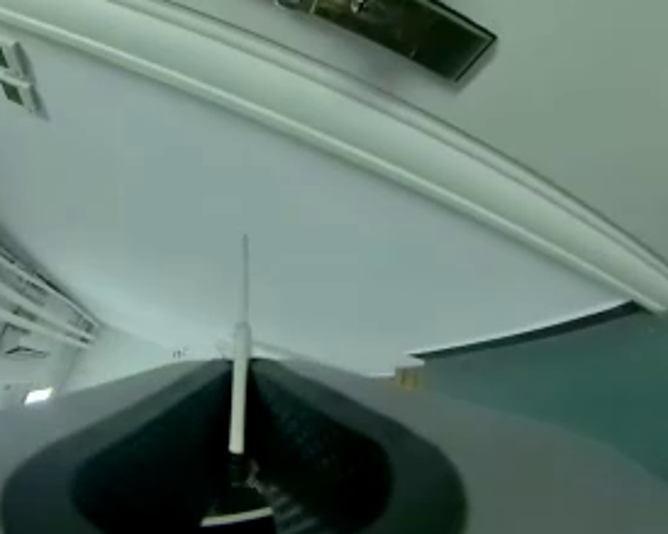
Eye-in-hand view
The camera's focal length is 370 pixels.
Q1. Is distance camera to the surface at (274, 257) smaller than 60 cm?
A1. no

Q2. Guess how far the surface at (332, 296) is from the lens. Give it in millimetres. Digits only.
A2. 1136

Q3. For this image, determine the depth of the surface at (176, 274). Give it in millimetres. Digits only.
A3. 1329

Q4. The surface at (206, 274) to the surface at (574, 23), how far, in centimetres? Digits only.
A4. 119.6

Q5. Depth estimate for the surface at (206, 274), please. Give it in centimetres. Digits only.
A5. 123.7

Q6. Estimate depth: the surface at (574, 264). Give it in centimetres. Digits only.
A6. 62.8

